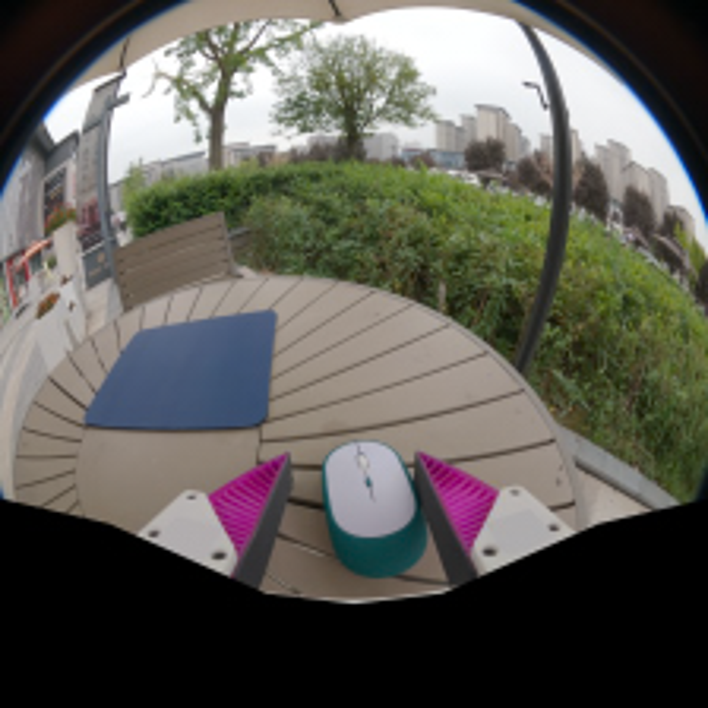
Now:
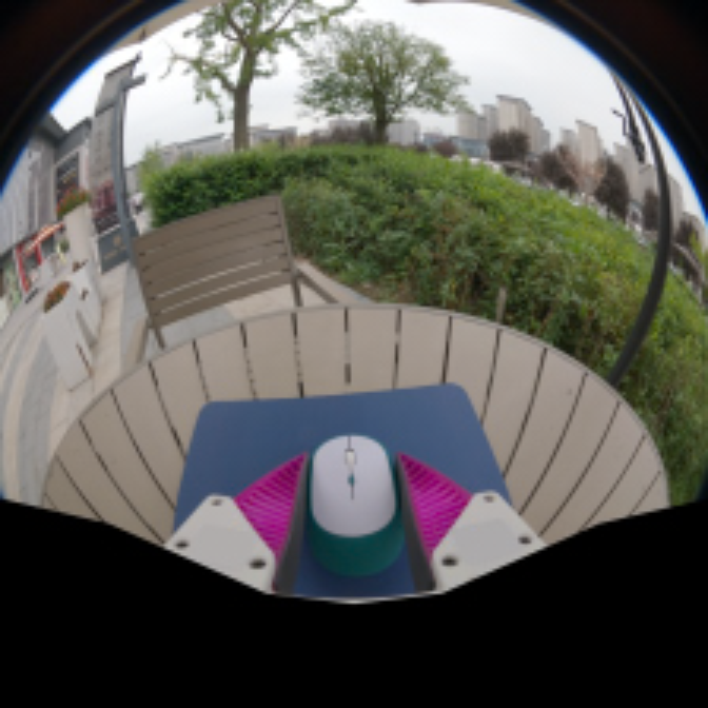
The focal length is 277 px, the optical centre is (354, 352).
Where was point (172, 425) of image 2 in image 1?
[120, 344]
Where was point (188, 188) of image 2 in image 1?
[164, 207]
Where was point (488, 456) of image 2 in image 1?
[271, 343]
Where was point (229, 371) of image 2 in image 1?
[156, 318]
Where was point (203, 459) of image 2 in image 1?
[129, 353]
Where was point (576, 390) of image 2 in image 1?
[391, 314]
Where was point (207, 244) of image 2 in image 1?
[168, 254]
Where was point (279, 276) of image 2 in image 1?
[223, 277]
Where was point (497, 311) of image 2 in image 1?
[438, 304]
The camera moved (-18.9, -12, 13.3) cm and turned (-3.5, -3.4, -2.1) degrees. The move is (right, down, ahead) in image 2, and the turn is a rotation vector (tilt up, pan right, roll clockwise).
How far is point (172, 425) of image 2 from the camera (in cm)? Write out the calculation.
In image 1: (120, 344)
Lens distortion: too large to triangulate
Depth ≈ 22.1 cm
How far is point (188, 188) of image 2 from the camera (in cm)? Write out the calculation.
In image 1: (164, 207)
Lens distortion: too large to triangulate
Depth ≈ 207.8 cm
